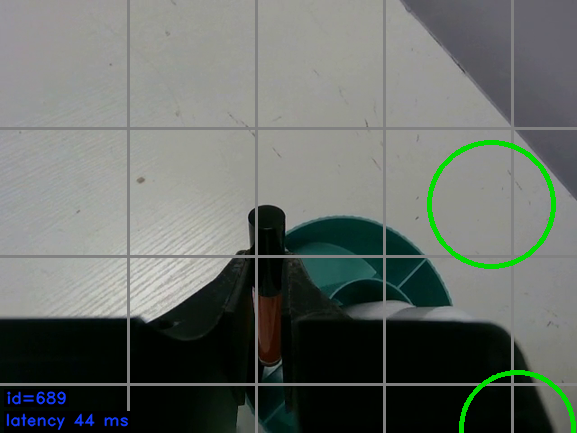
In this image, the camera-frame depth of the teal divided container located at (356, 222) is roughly 24 centimeters.
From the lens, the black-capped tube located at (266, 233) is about 13 centimeters away.
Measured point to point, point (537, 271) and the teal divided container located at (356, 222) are 26 centimeters apart.
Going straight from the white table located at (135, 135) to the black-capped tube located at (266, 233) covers 24 centimeters.
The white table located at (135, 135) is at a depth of 32 centimeters.
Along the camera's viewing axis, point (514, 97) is 44 centimeters out.
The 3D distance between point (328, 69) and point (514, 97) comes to 25 centimeters.
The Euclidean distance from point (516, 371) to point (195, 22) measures 41 centimeters.
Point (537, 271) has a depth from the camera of 37 centimeters.
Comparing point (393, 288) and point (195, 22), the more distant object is point (195, 22).
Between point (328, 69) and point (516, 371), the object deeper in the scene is point (328, 69).
